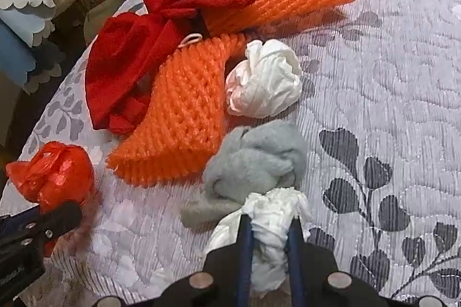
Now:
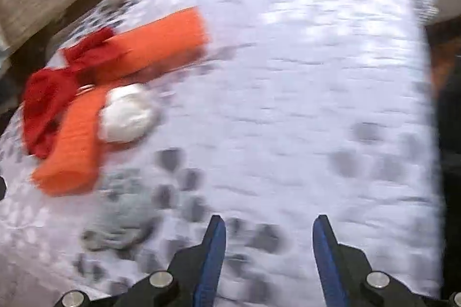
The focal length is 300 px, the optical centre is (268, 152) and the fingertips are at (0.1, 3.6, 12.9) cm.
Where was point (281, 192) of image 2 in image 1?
out of view
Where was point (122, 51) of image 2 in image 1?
out of view
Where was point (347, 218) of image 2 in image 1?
out of view
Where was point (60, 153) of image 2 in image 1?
[168, 126]
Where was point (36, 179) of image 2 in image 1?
[114, 162]
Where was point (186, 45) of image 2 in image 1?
[326, 2]
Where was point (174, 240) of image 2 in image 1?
[367, 256]
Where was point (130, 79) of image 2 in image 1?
[248, 36]
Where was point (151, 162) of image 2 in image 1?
[312, 147]
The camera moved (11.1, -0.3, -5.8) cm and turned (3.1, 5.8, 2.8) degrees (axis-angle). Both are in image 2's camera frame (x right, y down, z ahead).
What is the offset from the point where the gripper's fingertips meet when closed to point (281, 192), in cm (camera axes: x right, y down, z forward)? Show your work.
Same point in image 1: out of view, so can't triangulate
Estimated depth ≈ 21.7 cm
Right of the camera = (x − centre x) × depth / focal length = (281 − 268) × 21.7 / 300 = 0.9 cm
Down from the camera = (y − centre y) × depth / focal length = (192 − 152) × 21.7 / 300 = 2.9 cm
From the fingertips = (right, down, depth) − fingertips = (0.9, 2.9, 21.7) − (0.1, 3.6, 12.9) = (0.8, -0.7, 8.8) cm
Would closing now pinch that exact spot? no
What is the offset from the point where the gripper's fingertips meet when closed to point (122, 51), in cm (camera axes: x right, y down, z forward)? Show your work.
Same point in image 1: out of view, so can't triangulate
Estimated depth ≈ 26.5 cm
Right of the camera ≈ -14.9 cm
Down from the camera ≈ -10.2 cm
From the fingertips = (right, down, depth) − fingertips = (-14.9, -10.2, 26.5) − (0.1, 3.6, 12.9) = (-15.0, -13.8, 13.6) cm
Would closing now pinch that exact spot? no
